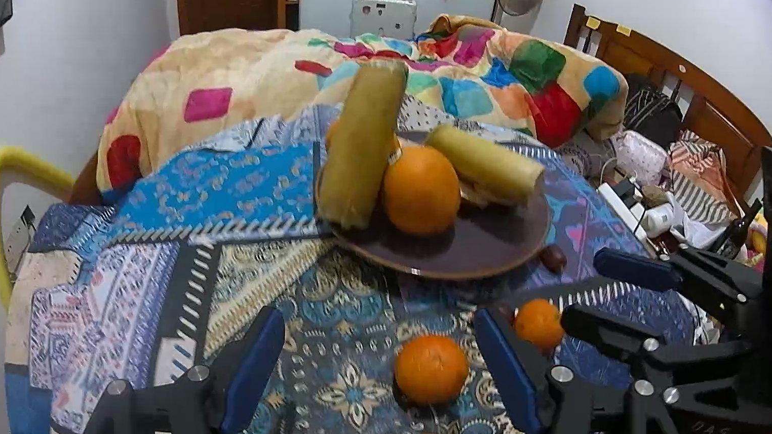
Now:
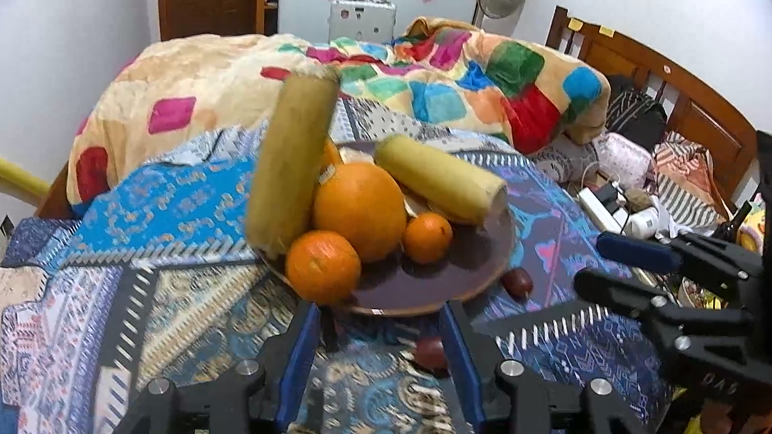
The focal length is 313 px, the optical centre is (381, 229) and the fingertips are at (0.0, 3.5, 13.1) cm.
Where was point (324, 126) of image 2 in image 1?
[395, 113]
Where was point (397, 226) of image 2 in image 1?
[454, 204]
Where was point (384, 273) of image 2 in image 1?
[441, 245]
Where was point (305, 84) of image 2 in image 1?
[380, 75]
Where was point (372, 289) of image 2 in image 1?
[432, 259]
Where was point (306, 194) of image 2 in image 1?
[378, 173]
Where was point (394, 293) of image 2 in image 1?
[452, 262]
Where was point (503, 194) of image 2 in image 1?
[541, 180]
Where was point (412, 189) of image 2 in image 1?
[462, 173]
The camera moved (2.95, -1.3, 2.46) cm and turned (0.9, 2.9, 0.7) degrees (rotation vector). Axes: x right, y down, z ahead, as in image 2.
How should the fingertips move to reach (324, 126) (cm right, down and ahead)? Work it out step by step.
Same point in image 1: (395, 113)
Lens distortion: small
Without the rotation = (395, 113) rotated by (-0.9, -2.9, -0.7) degrees = (378, 119)
Parallax in x = 378 - 324 = 54 px
Pixels from centre = 378 - 381 = -3 px
Depth = (focal length × move right - pixels from centre × move ahead) / parallax = (313 × 2.95 - (-3) × 2.46) / 54 = (923.35 - (-7.38)) / 54 = 930.73 / 54 = 17.2 cm
Right of the camera ≈ -3.3 cm
Down from the camera ≈ -6.0 cm
Offset = (right, down, depth) - fingertips = (-3.3, -6.0, 17.2) - (0.0, 3.5, 13.1) = (-3.3, -9.5, 4.1) cm
Would the fingertips close on that exact spot? no
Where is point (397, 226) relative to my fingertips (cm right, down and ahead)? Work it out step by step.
Same point in image 1: (454, 204)
Lens distortion: small
Without the rotation = (454, 204) rotated by (-0.9, -2.9, -0.7) degrees = (437, 208)
Parallax in x = 437 - 397 = 40 px
Pixels from centre = 437 - 381 = 56 px
Depth = (focal length × move right - pixels from centre × move ahead) / parallax = (313 × 2.95 - 56 × 2.46) / 40 = (923.35 - 137.76) / 40 = 785.59 / 40 = 19.6 cm
Right of the camera = (x - centre x) × depth / focal length = (397 - 381) × 19.6 / 313 = 1.0 cm
Down from the camera = (y - centre y) × depth / focal length = (226 - 229) × 19.6 / 313 = -0.2 cm
Offset = (right, down, depth) - fingertips = (1.0, -0.2, 19.6) - (0.0, 3.5, 13.1) = (1.0, -3.7, 6.5) cm
Would the fingertips close on that exact spot? no
